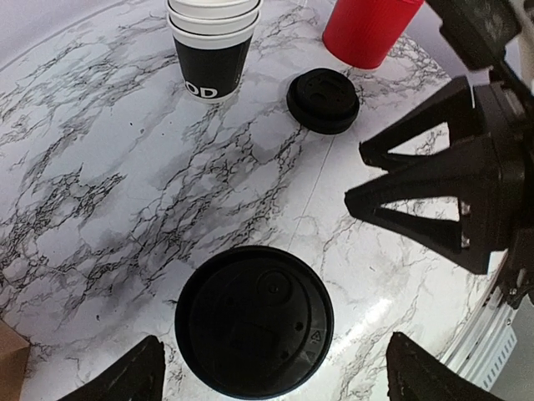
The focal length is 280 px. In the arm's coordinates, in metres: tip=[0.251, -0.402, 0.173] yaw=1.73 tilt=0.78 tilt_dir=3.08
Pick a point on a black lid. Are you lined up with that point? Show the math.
Black lid: at (254, 325)
Where the gripper would land if lowered vertically: (257, 338)
Error right in the image ≈ -0.001 m
Error up in the image ≈ 0.006 m
Image right, in the arm's axes = (cos(yaw), sin(yaw)) = (cos(1.73), sin(1.73)) = (-0.159, 0.987)
Image up, in the arm's axes = (-sin(yaw), cos(yaw)) = (-0.987, -0.159)
Move = error right · image right + error up · image up = -0.001 · (-0.159, 0.987) + 0.006 · (-0.987, -0.159) = (-0.006, -0.002) m
Target = tip + move = (0.251, -0.402) + (-0.006, -0.002) = (0.245, -0.404) m
Length of the move = √((-0.006)² + (-0.002)²) = 0.006 m
Lined up (within 0.02 m)? 0.006 < 0.02, so yes
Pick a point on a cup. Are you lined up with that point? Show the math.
Cup: at (212, 58)
Where the gripper would land if lowered vertically: (257, 338)
Error right in the image ≈ -0.038 m
Error up in the image ≈ 0.223 m
Image right, in the arm's axes = (cos(yaw), sin(yaw)) = (cos(1.73), sin(1.73)) = (-0.159, 0.987)
Image up, in the arm's axes = (-sin(yaw), cos(yaw)) = (-0.987, -0.159)
Move = error right · image right + error up · image up = -0.038 · (-0.159, 0.987) + 0.223 · (-0.987, -0.159) = (-0.214, -0.073) m
Target = tip + move = (0.251, -0.402) + (-0.214, -0.073) = (0.037, -0.475) m
Length of the move = √((-0.214)² + (-0.073)²) = 0.226 m
Lined up (within 0.02 m)? 0.226 ≥ 0.02, so no
